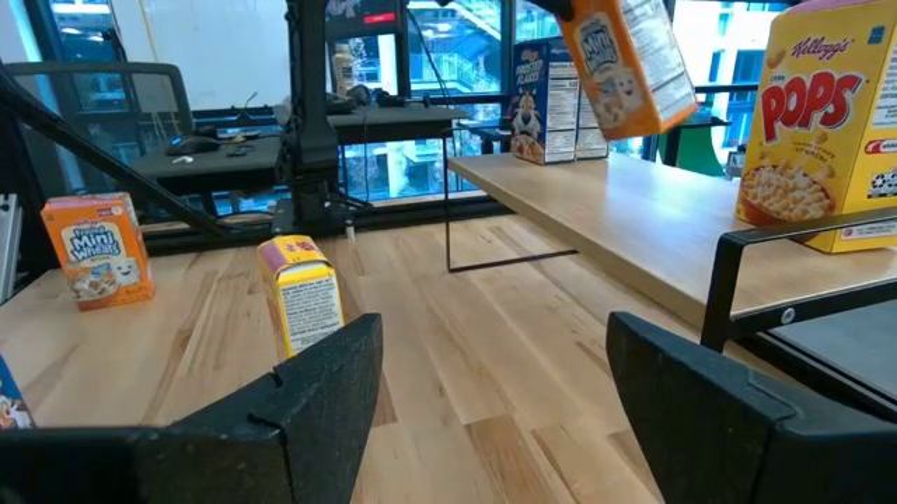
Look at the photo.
Prompt: On the image's horizontal axis, does the yellow cereal box located at 820,161 fall left or right of the blue cereal box located at 543,107?
Response: Right

Prompt: Is the blue cereal box located at 543,107 supposed to come closer to the camera or go farther from the camera to get to the yellow cereal box located at 820,161?
Response: Closer

